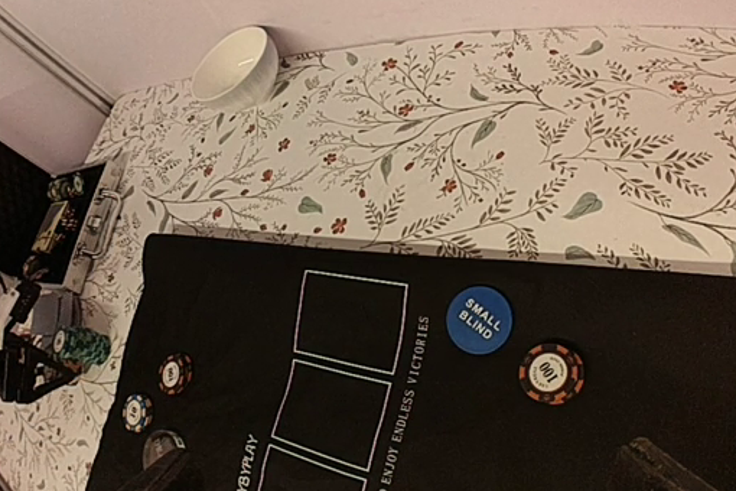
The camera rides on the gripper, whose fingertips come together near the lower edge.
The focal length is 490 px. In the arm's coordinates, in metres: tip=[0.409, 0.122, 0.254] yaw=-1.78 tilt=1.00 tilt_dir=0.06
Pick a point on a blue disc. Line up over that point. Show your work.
Blue disc: at (479, 319)
Going straight down, the gripper lands at: (552, 466)
Error right in the picture ≈ -0.040 m
Error up in the picture ≈ 0.108 m
Picture right, in the arm's axes = (cos(yaw), sin(yaw)) = (cos(-1.78), sin(-1.78)) = (-0.208, -0.978)
Picture up, in the arm's axes = (-sin(yaw), cos(yaw)) = (0.978, -0.208)
Move = error right * picture right + error up * picture up = -0.040 * (-0.208, -0.978) + 0.108 * (0.978, -0.208) = (0.114, 0.017) m
New position = tip + move = (0.409, 0.122) + (0.114, 0.017) = (0.523, 0.139) m
Distance to move = sqrt(0.114^2 + 0.017^2) = 0.115 m
Lined up to begin with (within 0.02 m)? 0.115 >= 0.02, so no
